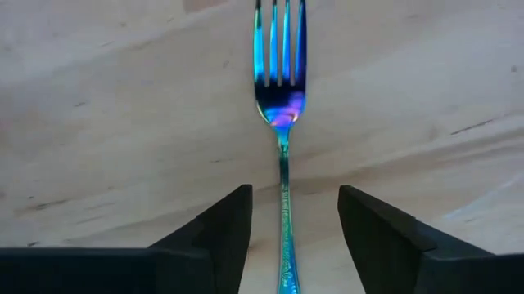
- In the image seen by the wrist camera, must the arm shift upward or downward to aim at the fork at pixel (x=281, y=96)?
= up
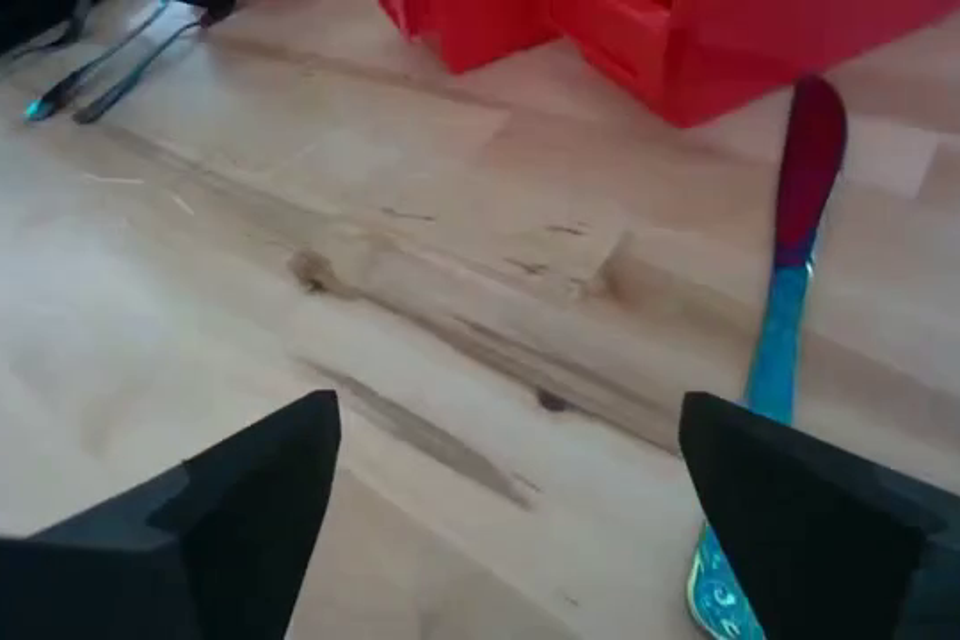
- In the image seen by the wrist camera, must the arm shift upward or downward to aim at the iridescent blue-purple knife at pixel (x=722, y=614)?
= down
